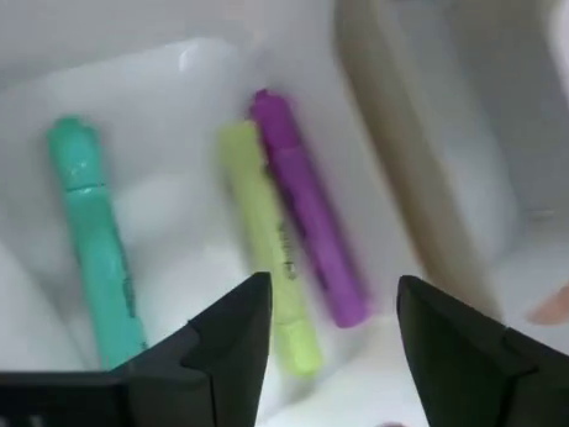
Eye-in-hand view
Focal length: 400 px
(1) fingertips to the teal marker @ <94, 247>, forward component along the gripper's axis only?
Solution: 42 mm
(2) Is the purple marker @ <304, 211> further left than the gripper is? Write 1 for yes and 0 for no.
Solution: 1
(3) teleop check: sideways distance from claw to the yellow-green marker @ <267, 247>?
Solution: left 28 mm
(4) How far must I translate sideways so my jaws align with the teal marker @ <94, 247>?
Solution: left 91 mm
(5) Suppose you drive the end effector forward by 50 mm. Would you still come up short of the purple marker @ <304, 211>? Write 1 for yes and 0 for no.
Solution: 1
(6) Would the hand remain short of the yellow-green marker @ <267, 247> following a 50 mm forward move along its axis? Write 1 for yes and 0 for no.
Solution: 1
